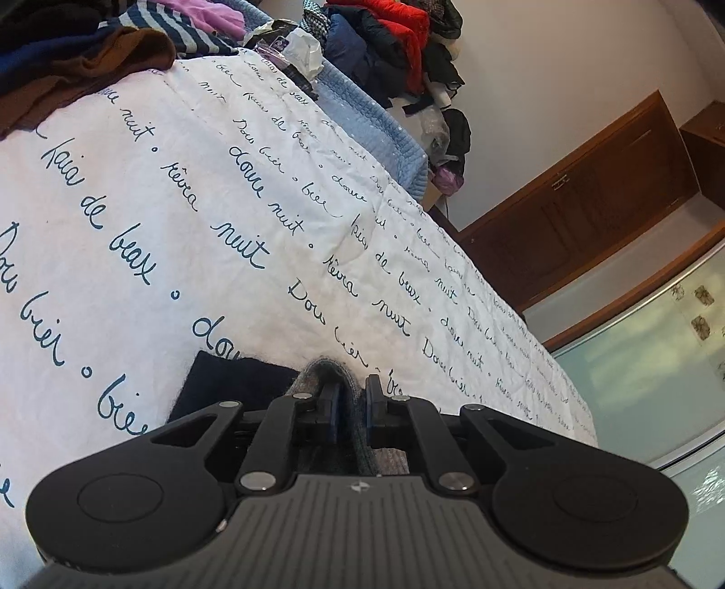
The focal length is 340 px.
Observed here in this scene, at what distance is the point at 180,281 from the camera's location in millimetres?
171

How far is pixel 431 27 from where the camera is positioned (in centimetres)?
119.8

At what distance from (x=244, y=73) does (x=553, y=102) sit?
216.1 centimetres

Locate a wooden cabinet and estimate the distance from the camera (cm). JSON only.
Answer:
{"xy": [589, 199], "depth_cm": 192.4}

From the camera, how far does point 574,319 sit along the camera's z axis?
2145 millimetres

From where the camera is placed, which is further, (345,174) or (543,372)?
(543,372)

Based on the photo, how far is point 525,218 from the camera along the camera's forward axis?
2.145 m

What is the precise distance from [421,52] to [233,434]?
1.738 m

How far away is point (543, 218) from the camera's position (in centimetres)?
211.4

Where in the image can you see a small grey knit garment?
(316, 369)

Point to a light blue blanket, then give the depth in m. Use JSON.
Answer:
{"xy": [362, 113], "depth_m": 0.695}

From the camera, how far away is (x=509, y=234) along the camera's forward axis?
2.258m

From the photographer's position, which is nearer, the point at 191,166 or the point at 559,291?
the point at 191,166

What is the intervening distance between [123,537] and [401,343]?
0.266 m

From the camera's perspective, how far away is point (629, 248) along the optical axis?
200.3 centimetres

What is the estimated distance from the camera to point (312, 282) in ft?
0.820

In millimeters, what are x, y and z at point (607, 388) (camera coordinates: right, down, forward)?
(1031, 346, 1082)

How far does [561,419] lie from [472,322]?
1.054 ft

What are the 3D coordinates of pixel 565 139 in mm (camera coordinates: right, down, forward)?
(1398, -1109, 1758)

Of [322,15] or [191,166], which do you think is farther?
[322,15]
